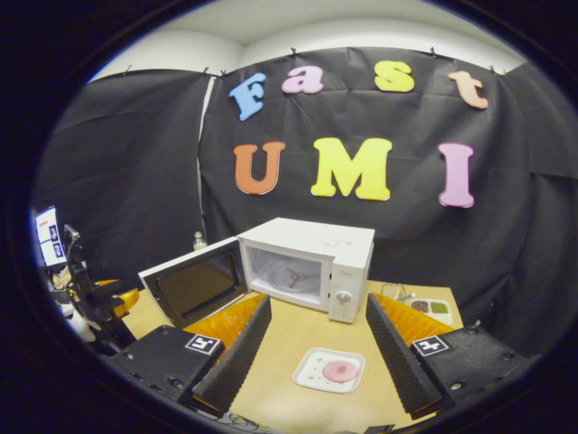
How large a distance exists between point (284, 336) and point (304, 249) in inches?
11.40

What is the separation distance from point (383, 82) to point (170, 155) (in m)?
1.089

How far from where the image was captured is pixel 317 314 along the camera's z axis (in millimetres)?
527

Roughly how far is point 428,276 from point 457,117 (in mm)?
824

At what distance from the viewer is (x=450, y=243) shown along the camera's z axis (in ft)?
1.955

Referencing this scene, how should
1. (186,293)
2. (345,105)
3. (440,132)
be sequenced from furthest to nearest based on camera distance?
(345,105) > (440,132) > (186,293)

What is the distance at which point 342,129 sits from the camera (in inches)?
29.09

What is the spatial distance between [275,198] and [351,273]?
602mm

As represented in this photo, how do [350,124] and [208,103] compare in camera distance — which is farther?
[208,103]

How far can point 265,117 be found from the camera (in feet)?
2.799

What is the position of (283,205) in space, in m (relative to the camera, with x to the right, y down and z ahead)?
(-0.025, -0.060, 0.915)

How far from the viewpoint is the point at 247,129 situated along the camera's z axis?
2.995 feet

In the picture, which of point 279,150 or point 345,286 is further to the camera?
point 279,150

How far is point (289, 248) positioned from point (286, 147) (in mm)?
563

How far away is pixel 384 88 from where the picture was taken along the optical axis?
22.88 inches

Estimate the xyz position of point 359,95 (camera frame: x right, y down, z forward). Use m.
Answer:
(0.288, -0.621, 0.654)

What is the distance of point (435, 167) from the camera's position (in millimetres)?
575

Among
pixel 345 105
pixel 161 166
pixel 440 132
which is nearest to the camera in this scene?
pixel 440 132

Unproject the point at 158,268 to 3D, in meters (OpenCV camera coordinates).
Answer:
(-0.328, 0.138, 0.380)

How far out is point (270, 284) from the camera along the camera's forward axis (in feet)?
2.112

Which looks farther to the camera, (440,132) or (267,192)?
(267,192)

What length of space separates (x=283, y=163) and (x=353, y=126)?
0.366 meters

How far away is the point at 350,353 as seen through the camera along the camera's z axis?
13.35 inches
